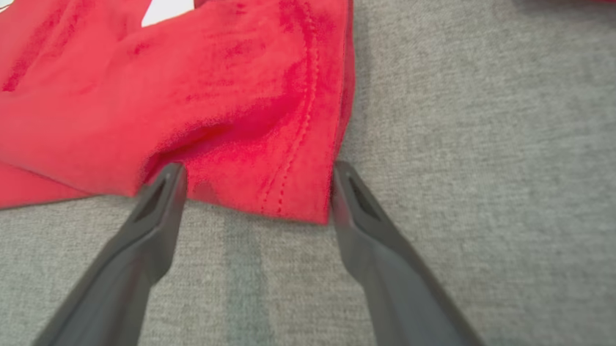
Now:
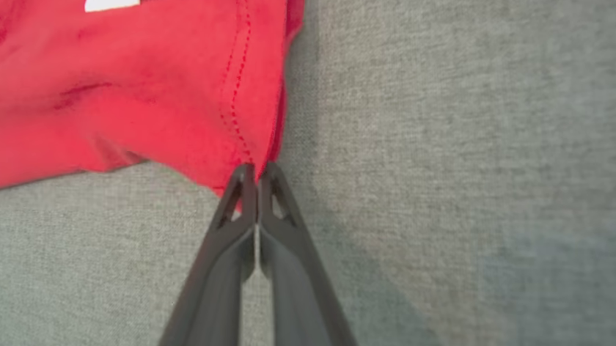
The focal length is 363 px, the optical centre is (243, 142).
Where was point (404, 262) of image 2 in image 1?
[532, 341]
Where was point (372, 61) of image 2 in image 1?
[458, 123]
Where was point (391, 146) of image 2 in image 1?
[495, 210]
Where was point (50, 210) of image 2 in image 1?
[60, 289]
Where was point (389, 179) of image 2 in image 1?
[498, 246]
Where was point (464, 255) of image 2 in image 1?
[601, 328]
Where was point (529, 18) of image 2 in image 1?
[614, 84]
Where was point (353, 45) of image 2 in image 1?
[434, 109]
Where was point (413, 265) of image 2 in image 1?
[545, 344]
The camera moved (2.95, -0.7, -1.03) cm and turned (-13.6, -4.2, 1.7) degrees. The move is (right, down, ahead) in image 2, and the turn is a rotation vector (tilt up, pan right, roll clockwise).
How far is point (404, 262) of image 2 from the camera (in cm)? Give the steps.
Match in image 1: (532, 341)
Lens distortion: too large to triangulate
Depth by eye ≈ 8.9 cm
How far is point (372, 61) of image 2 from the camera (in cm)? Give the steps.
Match in image 1: (458, 123)
Lens distortion: small
Corrected for the turn = (458, 123) rotated by (13.6, 4.2, -1.7) degrees = (505, 23)
Disparity in x = 505 - 372 = 133 px
Pixels from centre = 505 - 243 = 262 px
Depth = (focal length × move right - pixels from centre × move ahead) / disparity = (363 × 2.95 - 262 × (-1.03)) / 133 = (1070.85 - (-269.86)) / 133 = 1340.71 / 133 = 10.1 cm
